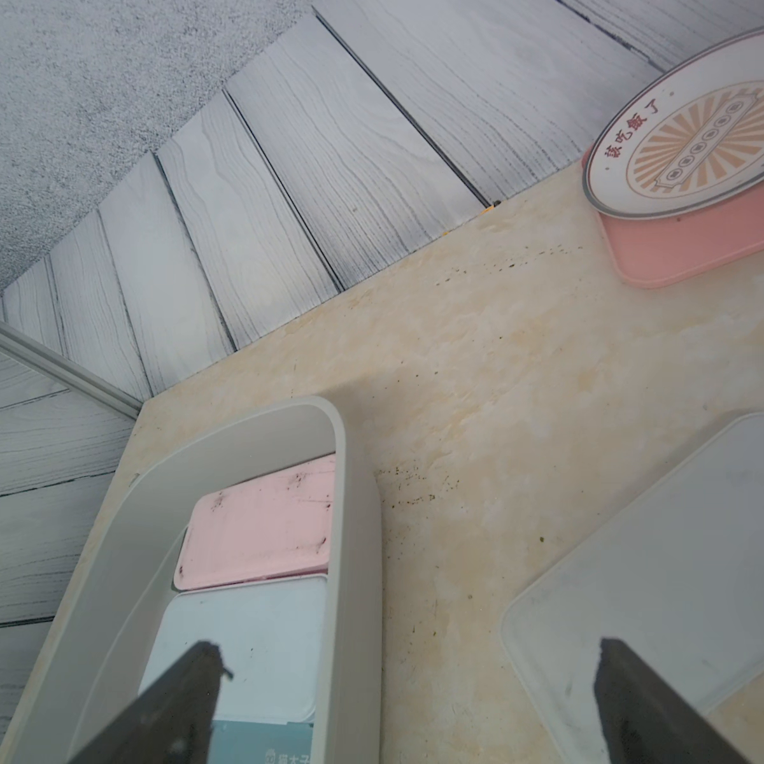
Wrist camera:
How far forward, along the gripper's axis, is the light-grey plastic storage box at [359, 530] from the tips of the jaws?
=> 175 millimeters
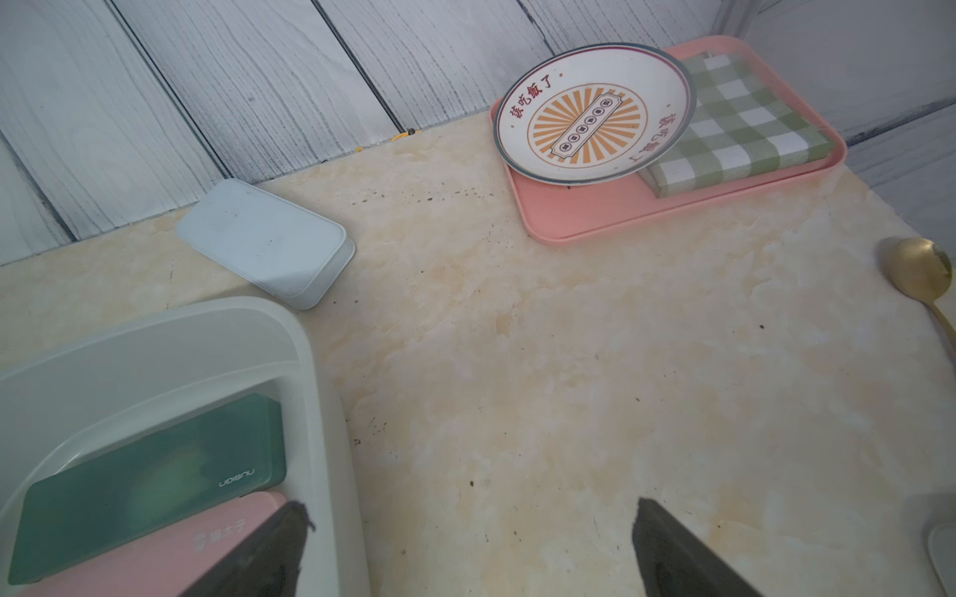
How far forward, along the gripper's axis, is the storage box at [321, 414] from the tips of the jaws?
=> 84 millimeters
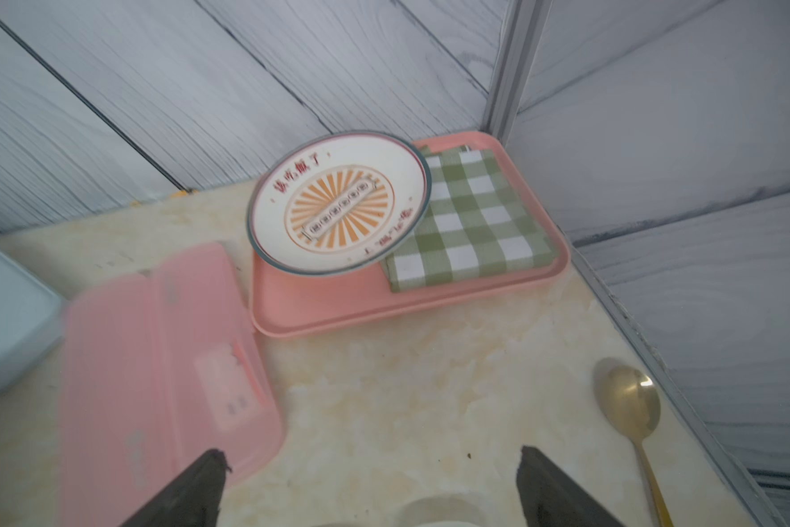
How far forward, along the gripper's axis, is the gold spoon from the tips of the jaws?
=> 99 millimeters
